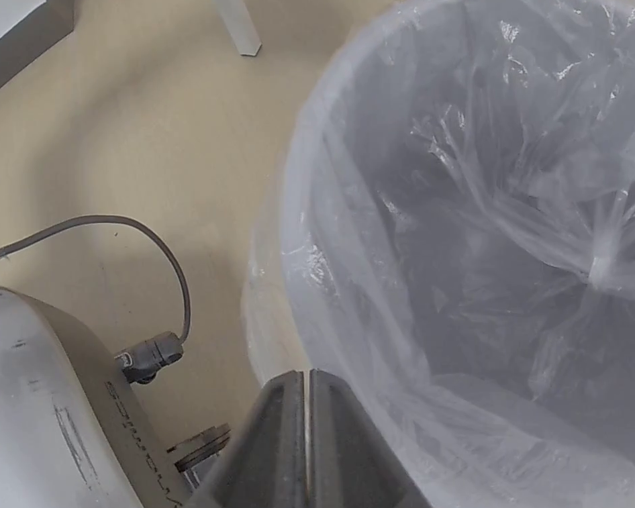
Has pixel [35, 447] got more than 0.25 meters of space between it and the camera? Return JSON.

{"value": false}

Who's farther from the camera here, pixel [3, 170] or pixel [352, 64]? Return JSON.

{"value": "pixel [3, 170]"}

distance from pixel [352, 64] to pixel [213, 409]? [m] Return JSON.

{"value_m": 0.345}

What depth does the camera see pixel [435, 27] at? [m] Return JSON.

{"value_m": 0.132}

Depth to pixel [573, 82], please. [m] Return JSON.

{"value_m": 0.139}

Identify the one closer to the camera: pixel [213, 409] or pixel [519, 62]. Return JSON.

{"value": "pixel [519, 62]"}

